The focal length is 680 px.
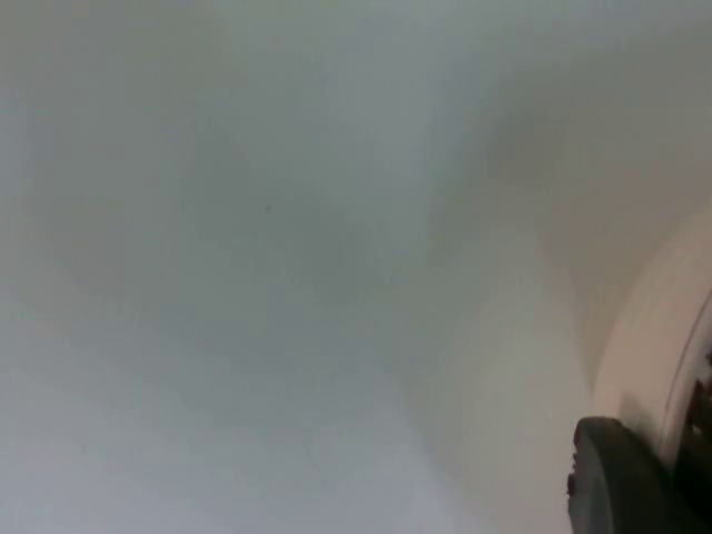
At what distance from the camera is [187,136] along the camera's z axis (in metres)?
0.154

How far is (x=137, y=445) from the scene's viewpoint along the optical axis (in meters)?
0.164

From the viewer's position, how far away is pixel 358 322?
0.541 feet

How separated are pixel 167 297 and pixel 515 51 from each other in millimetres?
98

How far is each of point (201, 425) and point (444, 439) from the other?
0.060 m

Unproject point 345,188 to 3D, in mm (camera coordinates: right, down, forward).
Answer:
(-4, -21, 159)

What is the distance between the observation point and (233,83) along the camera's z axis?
153 mm

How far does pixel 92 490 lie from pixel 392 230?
0.095m

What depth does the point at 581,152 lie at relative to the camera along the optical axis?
0.163 meters

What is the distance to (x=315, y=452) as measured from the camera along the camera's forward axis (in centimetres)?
16.9

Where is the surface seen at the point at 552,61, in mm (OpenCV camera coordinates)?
(44, -50, 159)

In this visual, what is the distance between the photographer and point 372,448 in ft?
0.560

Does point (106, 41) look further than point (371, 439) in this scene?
No

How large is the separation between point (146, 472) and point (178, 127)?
8.2 centimetres

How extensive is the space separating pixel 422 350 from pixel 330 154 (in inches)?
2.07

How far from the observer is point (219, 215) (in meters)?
0.157

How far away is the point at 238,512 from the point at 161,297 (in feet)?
0.186

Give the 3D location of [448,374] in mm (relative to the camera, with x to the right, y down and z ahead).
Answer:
(22, 24, 169)

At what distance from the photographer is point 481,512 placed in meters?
0.176

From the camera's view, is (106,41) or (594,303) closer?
(106,41)
